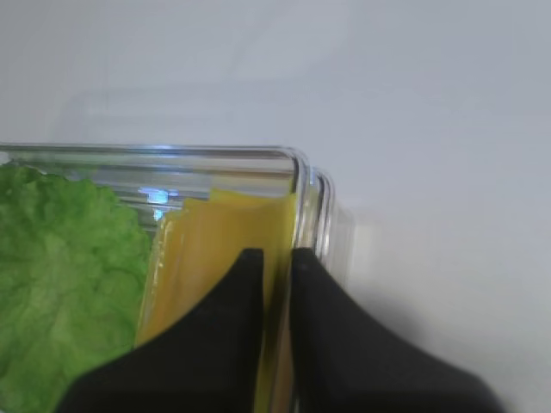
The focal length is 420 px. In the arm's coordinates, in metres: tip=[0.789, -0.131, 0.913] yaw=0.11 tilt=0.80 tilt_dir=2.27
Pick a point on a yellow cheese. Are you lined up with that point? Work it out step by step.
Yellow cheese: at (225, 245)
Where the gripper would land if it went straight down: (358, 289)
Gap right in the image ≈ -0.039 m
Gap up in the image ≈ 0.016 m
Image right, in the arm's axes = (cos(yaw), sin(yaw)) = (cos(0.11), sin(0.11)) = (0.994, 0.110)
Image up, in the arm's axes = (-sin(yaw), cos(yaw)) = (-0.110, 0.994)
Move = gap right × image right + gap up × image up = -0.039 × (0.994, 0.110) + 0.016 × (-0.110, 0.994) = (-0.041, 0.012) m
Goal = tip + move = (0.789, -0.131) + (-0.041, 0.012) = (0.748, -0.119) m
Distance to move = √((-0.041)² + 0.012²) = 0.043 m
Lined up (within 0.02 m)? 0.043 ≥ 0.02, so no
